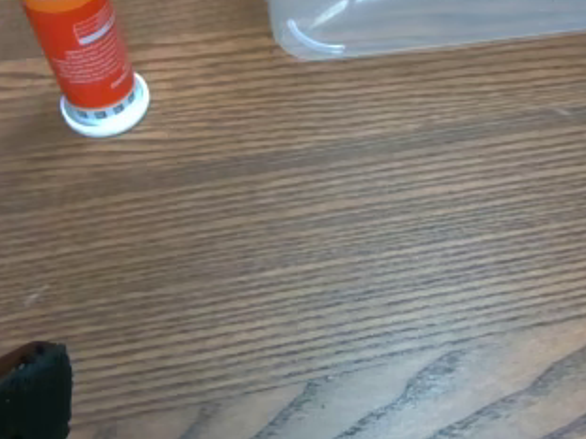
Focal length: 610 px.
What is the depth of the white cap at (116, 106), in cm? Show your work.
Physical size ≈ 3.2 cm
Edges: (68, 122), (149, 97)
Size in pixels = √((149 − 68)² + (122 − 97)²) = 85 px
Depth = focal length × physical size / size in pixels = 610 × 3.2 / 85 = 23.0 cm
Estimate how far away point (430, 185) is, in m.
0.24
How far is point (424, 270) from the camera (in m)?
0.22
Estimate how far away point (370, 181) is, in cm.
23.7
